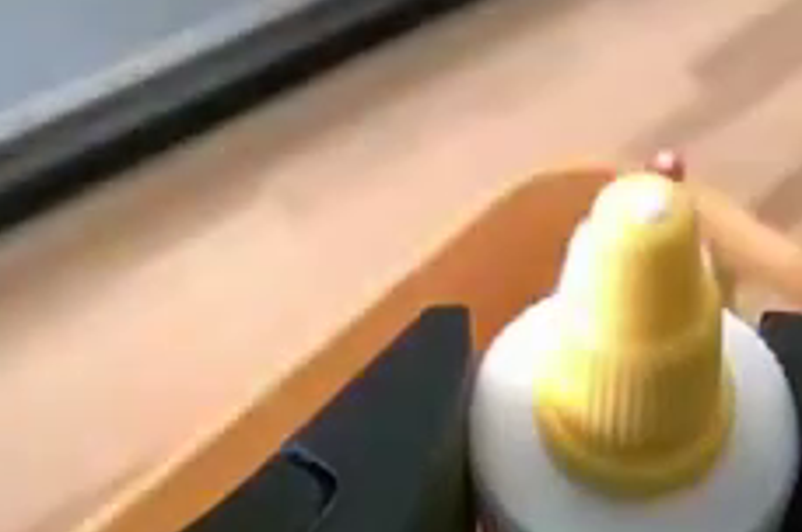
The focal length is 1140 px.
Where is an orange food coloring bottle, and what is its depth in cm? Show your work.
Location: (621, 456)
Edges: (477, 485), (788, 489)
Size in the image = √((788 - 477)² + (489 - 485)²) = 311 px
True size ≈ 2.3 cm
Distance = focal length · true size / size in the image = 1140 · 2.3 / 311 = 8.4 cm
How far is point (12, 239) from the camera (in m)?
0.33
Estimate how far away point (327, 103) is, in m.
0.38
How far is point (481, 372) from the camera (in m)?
0.09
